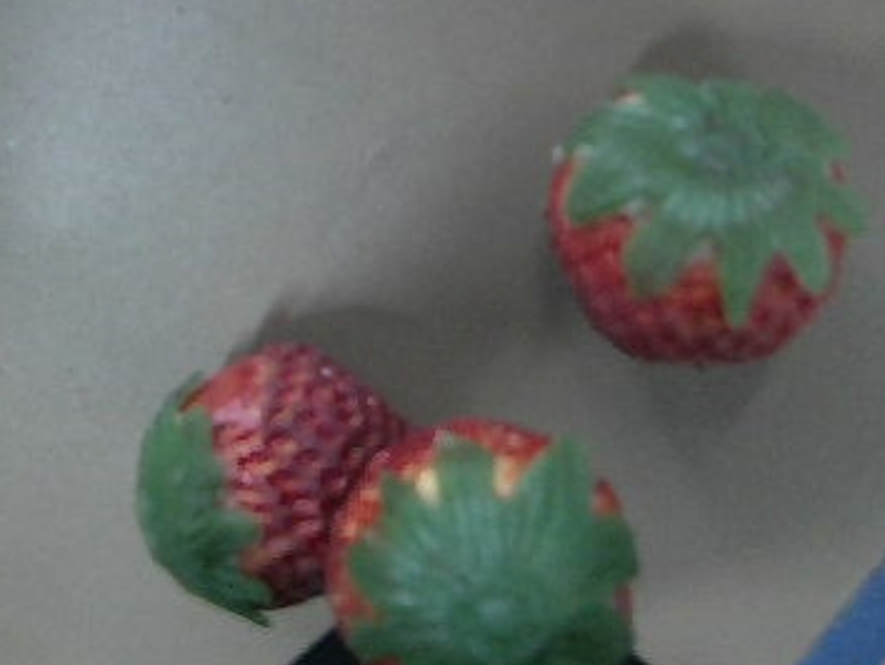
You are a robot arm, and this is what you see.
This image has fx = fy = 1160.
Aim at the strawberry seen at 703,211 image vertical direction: Up.
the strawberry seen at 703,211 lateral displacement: 2.0cm to the right.
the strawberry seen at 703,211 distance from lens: 11.2cm.
